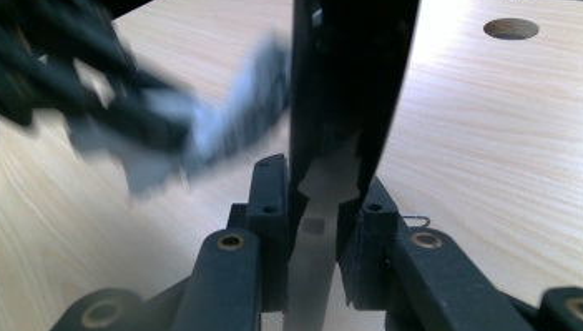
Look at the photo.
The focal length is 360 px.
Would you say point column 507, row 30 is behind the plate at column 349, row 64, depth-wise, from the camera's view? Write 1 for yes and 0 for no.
1

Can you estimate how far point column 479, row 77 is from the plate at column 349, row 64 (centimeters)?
32 centimeters

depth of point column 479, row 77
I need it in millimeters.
328 millimeters

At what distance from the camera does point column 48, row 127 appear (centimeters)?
38 centimeters

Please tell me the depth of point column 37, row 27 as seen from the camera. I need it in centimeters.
16 centimeters

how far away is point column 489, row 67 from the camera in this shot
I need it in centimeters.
34 centimeters

